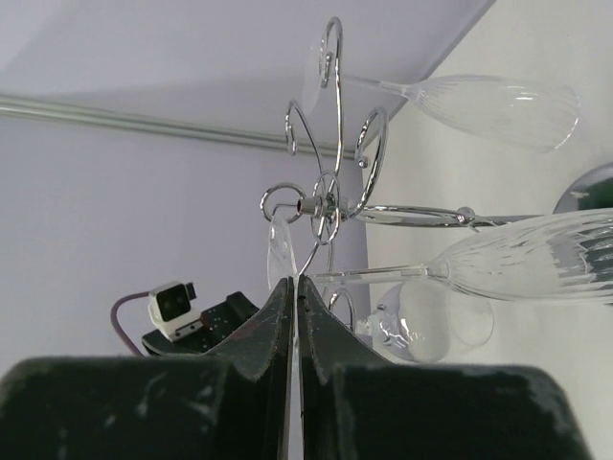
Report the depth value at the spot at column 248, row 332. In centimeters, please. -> ~9.0 cm.
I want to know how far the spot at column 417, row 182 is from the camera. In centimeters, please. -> ~75.3 cm.
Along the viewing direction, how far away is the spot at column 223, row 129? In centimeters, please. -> ~96.8 cm.
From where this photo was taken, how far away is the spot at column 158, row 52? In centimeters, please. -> ~72.2 cm.
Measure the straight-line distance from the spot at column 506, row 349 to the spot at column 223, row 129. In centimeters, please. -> ~79.4 cm.
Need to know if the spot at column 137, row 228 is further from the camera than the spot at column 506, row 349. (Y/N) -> Y.
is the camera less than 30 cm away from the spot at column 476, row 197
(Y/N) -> N.
